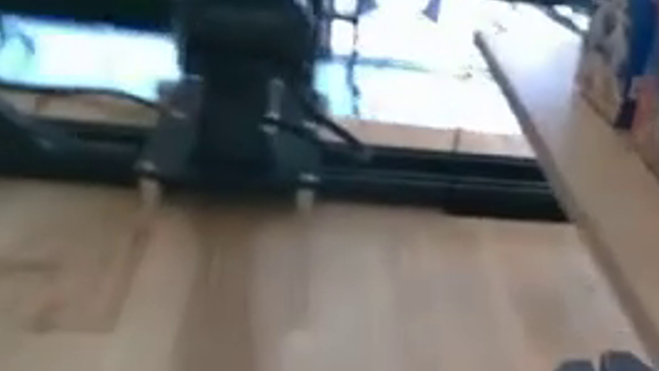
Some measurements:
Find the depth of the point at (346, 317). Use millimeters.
500

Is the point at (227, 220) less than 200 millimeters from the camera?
No.

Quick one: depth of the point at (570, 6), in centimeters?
97.7

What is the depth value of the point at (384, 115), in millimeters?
781

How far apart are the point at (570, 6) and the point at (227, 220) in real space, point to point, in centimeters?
58.0

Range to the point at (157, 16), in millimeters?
949

